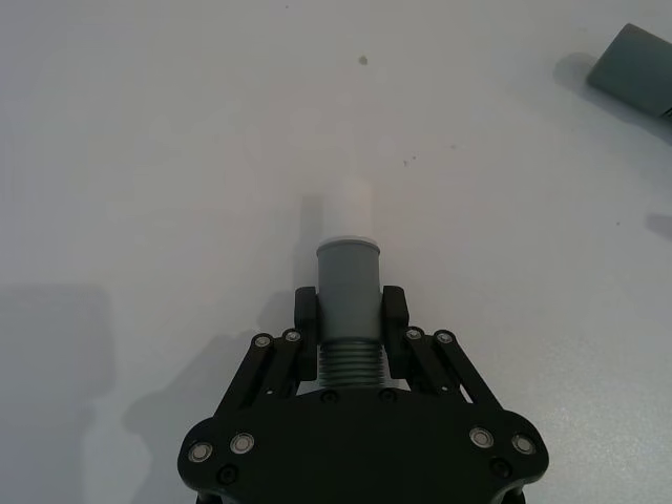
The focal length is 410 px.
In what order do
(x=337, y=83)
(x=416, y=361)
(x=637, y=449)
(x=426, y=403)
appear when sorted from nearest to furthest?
(x=426, y=403)
(x=416, y=361)
(x=637, y=449)
(x=337, y=83)

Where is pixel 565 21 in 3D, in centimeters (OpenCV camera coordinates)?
(15.5, -15.7, 27.6)

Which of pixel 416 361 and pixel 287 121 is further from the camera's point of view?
pixel 287 121

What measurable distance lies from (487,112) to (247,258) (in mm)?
161

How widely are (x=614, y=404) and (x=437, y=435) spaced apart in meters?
0.137

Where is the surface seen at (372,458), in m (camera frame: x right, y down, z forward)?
(0.009, 0.048, 0.097)

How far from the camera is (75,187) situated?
188mm

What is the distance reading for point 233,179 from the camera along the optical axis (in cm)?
20.0

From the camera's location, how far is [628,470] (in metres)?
0.180

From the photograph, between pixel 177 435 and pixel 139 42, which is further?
pixel 139 42

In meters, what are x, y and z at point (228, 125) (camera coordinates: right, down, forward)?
(-0.054, -0.065, 0.209)

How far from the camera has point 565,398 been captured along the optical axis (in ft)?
0.615

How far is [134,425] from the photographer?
160 mm

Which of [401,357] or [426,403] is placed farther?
[401,357]

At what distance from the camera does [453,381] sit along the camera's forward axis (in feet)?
0.458

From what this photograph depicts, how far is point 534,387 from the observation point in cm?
18.7

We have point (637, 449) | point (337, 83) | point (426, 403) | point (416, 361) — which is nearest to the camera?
point (426, 403)

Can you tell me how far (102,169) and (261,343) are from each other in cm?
11.8

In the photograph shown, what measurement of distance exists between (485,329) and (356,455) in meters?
0.116

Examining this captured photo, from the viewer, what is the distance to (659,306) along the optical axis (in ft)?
0.681

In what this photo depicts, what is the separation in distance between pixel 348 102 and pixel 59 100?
14.5 centimetres

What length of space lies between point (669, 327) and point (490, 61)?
0.584 feet

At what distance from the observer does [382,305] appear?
16.3cm
